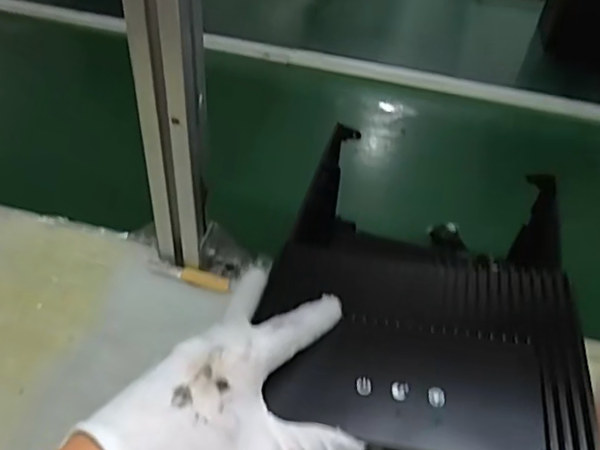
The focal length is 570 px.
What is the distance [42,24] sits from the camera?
1.33m

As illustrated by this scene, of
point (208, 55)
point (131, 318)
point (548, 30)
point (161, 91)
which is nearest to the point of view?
point (161, 91)

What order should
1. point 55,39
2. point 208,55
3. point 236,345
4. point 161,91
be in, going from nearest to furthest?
point 236,345
point 161,91
point 208,55
point 55,39

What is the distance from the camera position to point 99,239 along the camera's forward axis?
1.834 feet

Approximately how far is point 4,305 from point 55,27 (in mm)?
1057

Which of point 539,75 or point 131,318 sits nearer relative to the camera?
point 131,318

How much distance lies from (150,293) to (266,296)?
20.8 centimetres

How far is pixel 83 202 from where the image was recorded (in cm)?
151.1

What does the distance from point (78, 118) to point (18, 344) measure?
1.10 metres

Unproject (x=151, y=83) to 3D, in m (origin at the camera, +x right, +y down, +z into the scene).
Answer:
(-0.107, -0.102, 0.409)

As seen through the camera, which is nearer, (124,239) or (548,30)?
(124,239)

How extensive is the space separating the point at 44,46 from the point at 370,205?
37.55 inches

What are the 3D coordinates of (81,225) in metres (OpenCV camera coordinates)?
(-0.221, 0.000, 0.574)

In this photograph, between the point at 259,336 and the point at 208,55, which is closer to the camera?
the point at 259,336

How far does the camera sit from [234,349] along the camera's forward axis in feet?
0.92

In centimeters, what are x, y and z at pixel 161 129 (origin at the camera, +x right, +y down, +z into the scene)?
(-10.7, -7.3, 43.8)

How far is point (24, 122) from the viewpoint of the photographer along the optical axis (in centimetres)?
137.2

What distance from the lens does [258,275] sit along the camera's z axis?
370 millimetres

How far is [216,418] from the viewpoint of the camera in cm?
26.0

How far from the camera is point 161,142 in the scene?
0.45 m

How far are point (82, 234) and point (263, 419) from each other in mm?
368

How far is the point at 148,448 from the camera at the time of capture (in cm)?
24.6

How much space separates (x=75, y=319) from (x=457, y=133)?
58.2 cm
